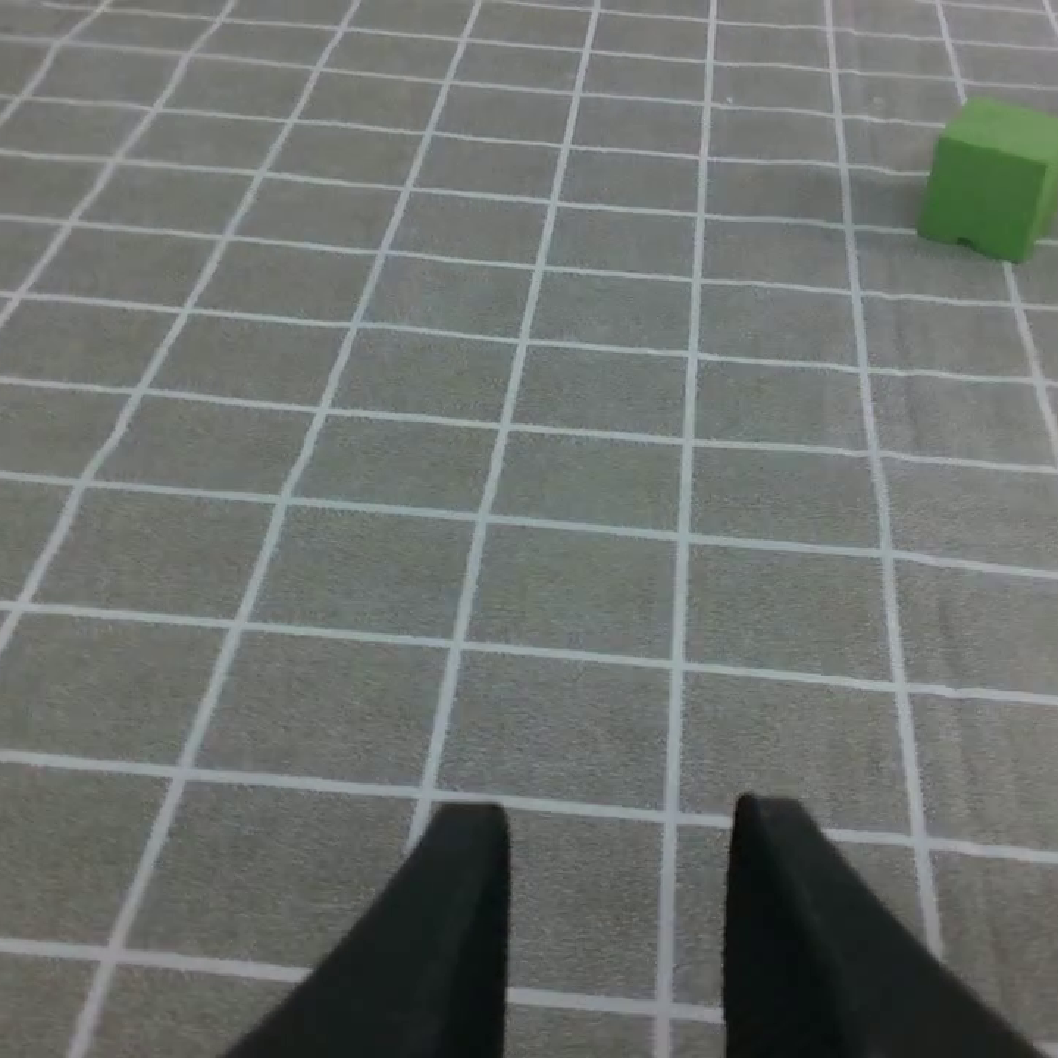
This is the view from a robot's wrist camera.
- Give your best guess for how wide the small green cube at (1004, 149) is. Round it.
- 4 cm
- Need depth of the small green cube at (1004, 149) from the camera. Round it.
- 41 cm
